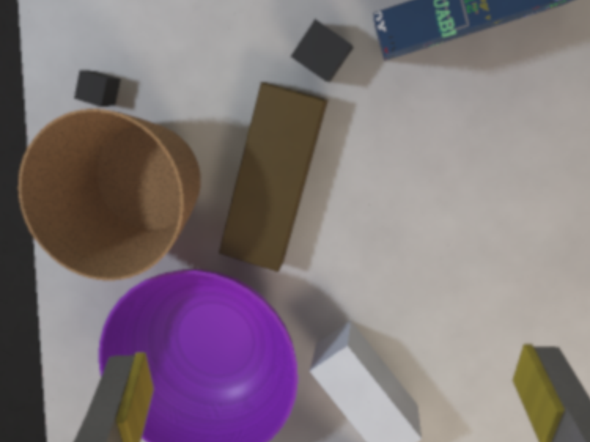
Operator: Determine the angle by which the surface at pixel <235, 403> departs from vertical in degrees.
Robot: 48°
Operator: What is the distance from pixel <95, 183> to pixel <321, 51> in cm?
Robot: 24.8 centimeters
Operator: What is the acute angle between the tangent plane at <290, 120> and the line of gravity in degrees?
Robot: 90°
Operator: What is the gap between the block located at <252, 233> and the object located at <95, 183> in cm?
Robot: 3.1 centimeters
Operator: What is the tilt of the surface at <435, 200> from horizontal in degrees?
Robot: 0°
